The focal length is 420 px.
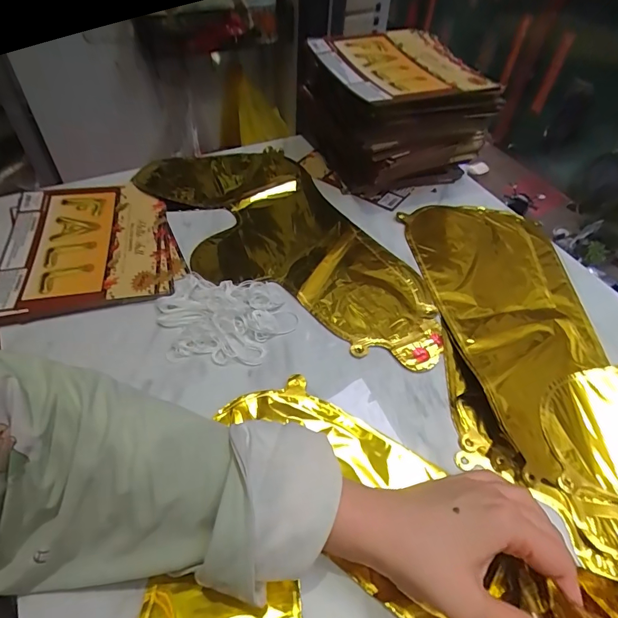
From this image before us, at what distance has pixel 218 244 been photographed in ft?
1.601

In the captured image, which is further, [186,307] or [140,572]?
[186,307]

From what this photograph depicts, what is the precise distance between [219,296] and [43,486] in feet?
0.713

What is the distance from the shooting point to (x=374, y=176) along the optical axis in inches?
19.80

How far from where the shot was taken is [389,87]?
18.00 inches

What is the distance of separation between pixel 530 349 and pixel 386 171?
25.2 centimetres

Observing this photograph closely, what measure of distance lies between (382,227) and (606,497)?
0.345 meters

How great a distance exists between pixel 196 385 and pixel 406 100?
1.160 feet

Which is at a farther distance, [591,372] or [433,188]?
[433,188]

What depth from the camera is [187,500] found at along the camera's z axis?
0.252 meters

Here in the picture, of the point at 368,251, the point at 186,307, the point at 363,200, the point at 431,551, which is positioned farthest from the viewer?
the point at 363,200

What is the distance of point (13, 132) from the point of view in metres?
0.970

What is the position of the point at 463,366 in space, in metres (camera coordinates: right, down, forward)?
(0.143, 0.053, 0.388)

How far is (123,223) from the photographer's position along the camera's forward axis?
49.5 centimetres

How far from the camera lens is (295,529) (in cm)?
24.5

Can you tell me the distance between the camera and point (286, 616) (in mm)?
263

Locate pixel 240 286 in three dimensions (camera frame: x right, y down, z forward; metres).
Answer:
(-0.070, -0.024, 0.429)

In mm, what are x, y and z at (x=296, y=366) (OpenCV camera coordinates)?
(-11, 53, 388)

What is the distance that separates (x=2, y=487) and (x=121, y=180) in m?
0.420

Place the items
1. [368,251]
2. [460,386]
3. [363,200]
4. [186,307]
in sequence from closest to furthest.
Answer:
[460,386], [186,307], [368,251], [363,200]

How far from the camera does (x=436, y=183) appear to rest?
583 millimetres

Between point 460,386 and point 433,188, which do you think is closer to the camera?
point 460,386

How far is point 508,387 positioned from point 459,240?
202mm
